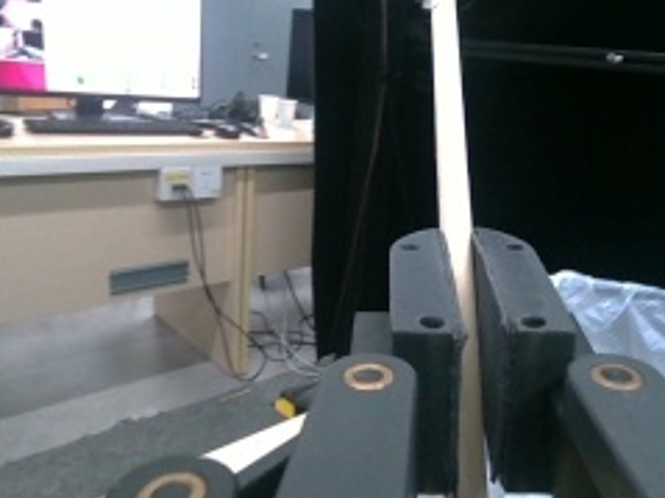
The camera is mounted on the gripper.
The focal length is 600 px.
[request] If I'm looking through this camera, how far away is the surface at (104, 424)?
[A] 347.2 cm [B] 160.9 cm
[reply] B
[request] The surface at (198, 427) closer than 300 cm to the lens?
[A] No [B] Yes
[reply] B
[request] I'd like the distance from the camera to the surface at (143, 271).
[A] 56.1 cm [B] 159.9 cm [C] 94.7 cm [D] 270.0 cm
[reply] B
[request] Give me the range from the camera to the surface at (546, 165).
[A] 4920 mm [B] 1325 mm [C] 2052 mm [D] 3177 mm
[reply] B
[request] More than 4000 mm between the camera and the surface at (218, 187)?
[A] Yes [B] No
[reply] B
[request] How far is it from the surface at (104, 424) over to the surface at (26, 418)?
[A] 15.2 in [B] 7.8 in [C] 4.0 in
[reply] B
